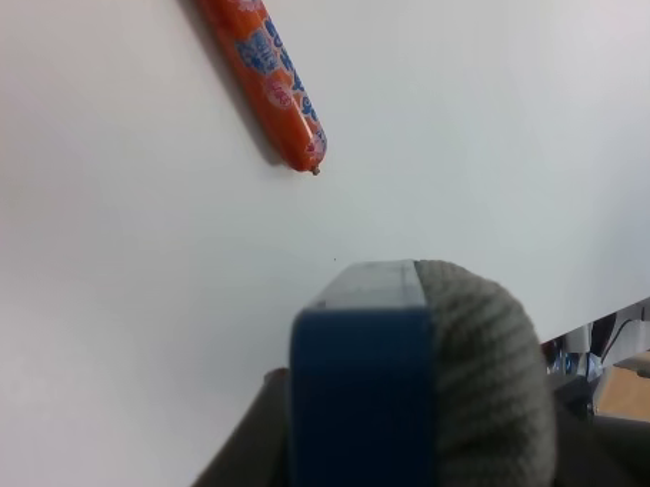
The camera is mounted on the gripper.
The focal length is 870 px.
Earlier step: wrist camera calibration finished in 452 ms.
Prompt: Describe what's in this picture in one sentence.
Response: A sausage-shaped item in a printed orange-red wrapper lies on a white surface, with blurry blue, white and grey shapes close to the camera at the bottom and some clutter at the lower right.

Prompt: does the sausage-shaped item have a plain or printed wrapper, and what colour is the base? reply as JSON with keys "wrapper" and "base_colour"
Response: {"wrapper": "printed", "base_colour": "orange-red"}

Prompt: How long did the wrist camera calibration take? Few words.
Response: 452 ms

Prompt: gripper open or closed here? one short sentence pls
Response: Can't tell, the part near the camera is too blurred to make out the jaws.

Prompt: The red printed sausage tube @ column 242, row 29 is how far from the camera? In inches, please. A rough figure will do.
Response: 18

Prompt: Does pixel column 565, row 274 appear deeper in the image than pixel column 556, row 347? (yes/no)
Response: No

